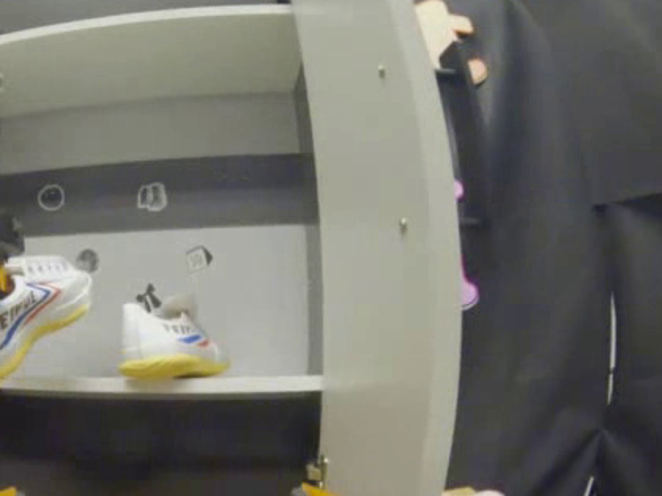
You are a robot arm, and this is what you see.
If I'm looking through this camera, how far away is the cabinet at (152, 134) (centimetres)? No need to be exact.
77 cm
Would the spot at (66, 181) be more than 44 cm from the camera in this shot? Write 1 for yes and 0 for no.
1
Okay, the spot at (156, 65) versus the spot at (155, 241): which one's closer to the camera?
the spot at (156, 65)
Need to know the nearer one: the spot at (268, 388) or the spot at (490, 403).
the spot at (268, 388)
